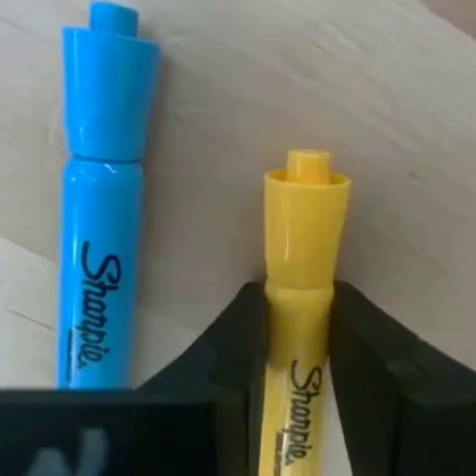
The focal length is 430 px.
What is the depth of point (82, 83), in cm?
7.9
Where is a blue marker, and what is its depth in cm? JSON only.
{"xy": [110, 60], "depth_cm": 7.7}
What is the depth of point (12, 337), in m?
0.11
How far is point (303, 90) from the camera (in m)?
0.09
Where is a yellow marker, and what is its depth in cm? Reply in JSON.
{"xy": [307, 192], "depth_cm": 8.7}
